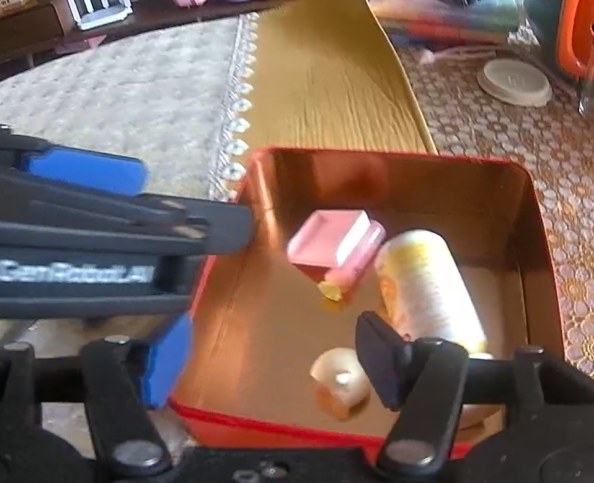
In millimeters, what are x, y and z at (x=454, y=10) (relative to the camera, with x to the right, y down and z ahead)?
(188, -268, 472)

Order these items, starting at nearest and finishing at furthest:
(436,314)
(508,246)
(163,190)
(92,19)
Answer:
(436,314) → (508,246) → (163,190) → (92,19)

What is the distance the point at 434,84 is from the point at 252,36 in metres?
0.26

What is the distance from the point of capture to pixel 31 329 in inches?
11.73

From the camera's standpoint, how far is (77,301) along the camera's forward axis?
92 millimetres

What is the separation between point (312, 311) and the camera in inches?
11.41

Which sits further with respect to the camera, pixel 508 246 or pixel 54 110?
pixel 54 110

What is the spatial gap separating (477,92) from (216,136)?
0.893ft

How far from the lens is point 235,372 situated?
264 mm

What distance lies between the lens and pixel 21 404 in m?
0.06

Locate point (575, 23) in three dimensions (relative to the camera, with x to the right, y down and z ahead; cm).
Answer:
(28.9, -21.6, 37.1)

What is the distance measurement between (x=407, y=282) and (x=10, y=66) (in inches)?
87.24

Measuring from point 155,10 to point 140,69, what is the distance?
1300mm

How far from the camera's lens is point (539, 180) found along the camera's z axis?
0.35m

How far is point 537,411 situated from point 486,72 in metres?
0.46

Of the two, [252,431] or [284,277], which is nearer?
[252,431]

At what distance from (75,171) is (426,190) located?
0.22 metres

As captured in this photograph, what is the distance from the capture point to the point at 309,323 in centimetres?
28.4

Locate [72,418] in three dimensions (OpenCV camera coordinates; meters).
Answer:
(-0.138, 0.113, 0.249)

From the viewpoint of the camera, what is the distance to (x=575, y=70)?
401mm

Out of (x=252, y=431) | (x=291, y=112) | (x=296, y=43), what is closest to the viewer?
(x=252, y=431)

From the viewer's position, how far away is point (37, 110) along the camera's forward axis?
0.52 m

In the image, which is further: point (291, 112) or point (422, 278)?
point (291, 112)
